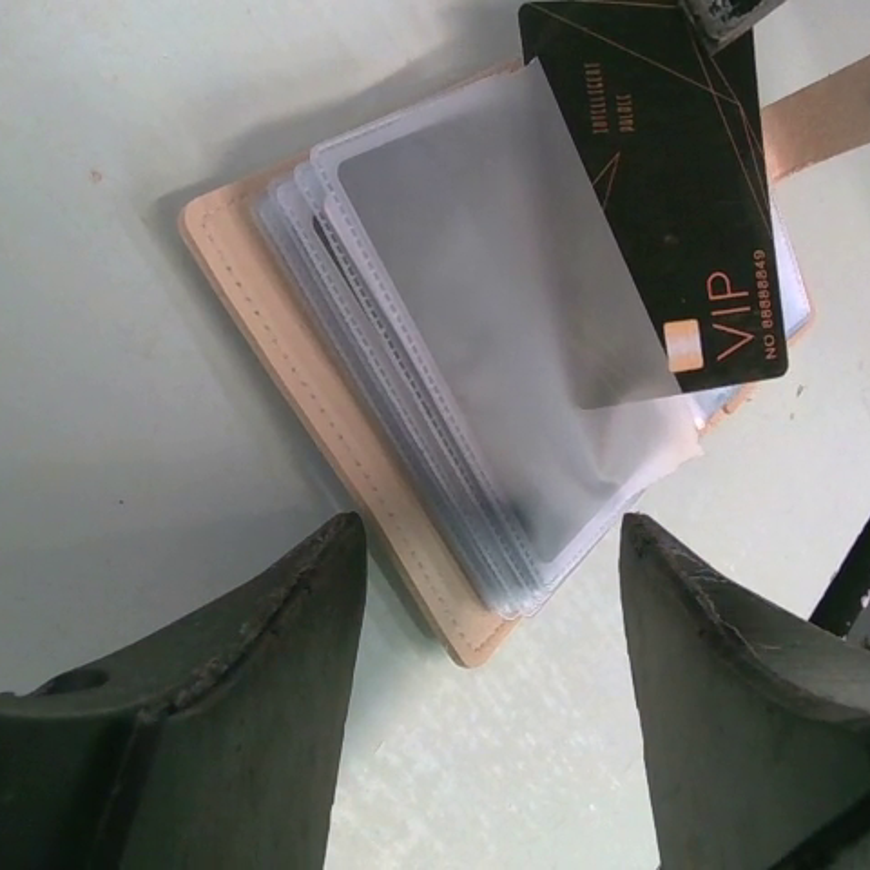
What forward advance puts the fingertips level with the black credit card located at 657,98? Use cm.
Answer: 8.2 cm
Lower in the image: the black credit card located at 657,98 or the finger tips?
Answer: the finger tips
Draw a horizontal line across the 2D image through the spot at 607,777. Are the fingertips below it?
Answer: no
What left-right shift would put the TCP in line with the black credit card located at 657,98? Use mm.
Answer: right 36 mm
